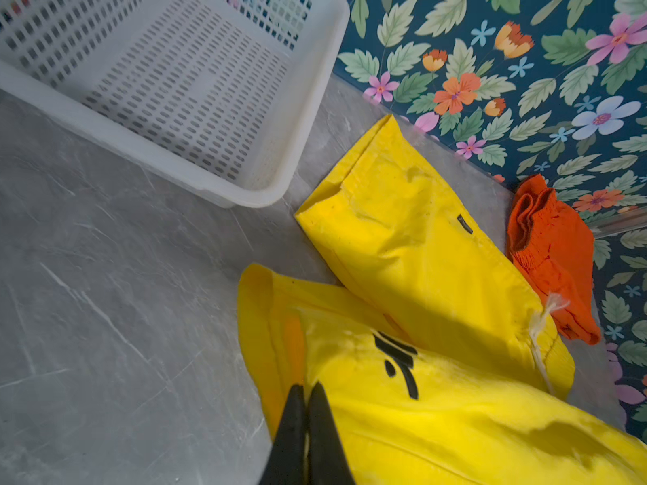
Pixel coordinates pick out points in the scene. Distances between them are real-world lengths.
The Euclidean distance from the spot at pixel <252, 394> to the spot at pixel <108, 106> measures 33.2cm.
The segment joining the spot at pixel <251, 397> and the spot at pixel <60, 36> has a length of 37.6cm.
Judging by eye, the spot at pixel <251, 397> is 27.5cm from the camera.
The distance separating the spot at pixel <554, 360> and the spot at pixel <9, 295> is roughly 75.0cm.
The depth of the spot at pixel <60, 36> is 24.3cm.
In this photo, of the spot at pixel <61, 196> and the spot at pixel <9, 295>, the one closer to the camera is the spot at pixel <9, 295>.
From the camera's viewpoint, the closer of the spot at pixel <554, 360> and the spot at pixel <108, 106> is the spot at pixel <108, 106>.
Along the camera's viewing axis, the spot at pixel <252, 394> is 27.7cm out.
